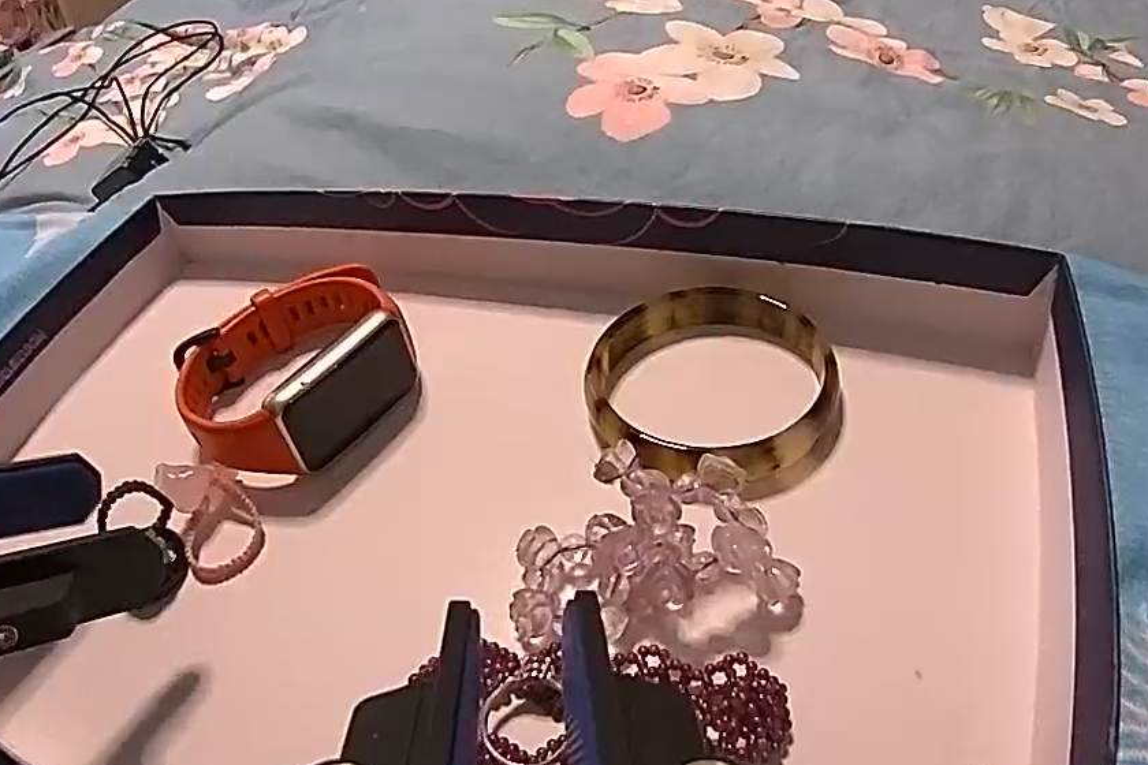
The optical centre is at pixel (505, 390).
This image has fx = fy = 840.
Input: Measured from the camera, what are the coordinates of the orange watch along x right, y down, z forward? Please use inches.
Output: (-1.5, -0.4, 8.2)
